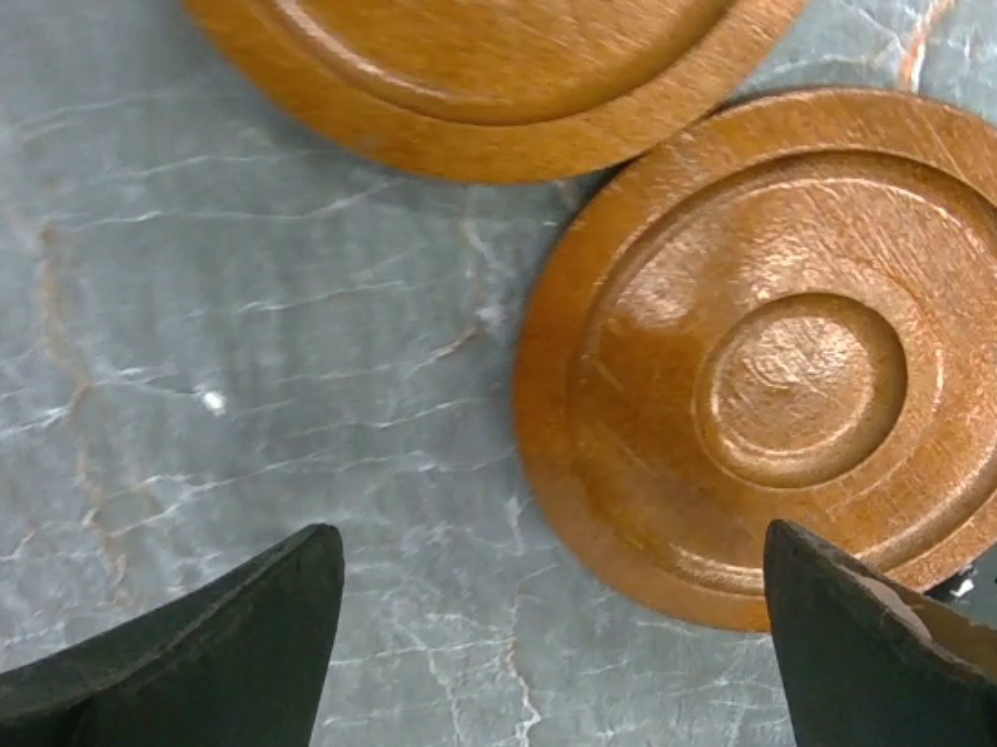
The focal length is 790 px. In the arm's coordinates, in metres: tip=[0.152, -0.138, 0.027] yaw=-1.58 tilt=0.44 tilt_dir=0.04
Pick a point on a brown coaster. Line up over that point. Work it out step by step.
Brown coaster: pixel (811, 336)
Spot straight below the gripper: (550, 513)
Error right in the picture ≈ 0.049 m
Error up in the picture ≈ 0.035 m
Picture right, in the arm's axes = (cos(yaw), sin(yaw)) = (cos(-1.58), sin(-1.58)) = (-0.009, -1.000)
Picture up, in the arm's axes = (-sin(yaw), cos(yaw)) = (1.000, -0.009)
Move = error right * picture right + error up * picture up = 0.049 * (-0.009, -1.000) + 0.035 * (1.000, -0.009) = (0.035, -0.049) m
New position = tip + move = (0.152, -0.138) + (0.035, -0.049) = (0.187, -0.187) m
Length of the move = sqrt(0.035^2 + (-0.049)^2) = 0.060 m
Lined up to begin with (within 0.02 m)? 0.060 >= 0.02, so no
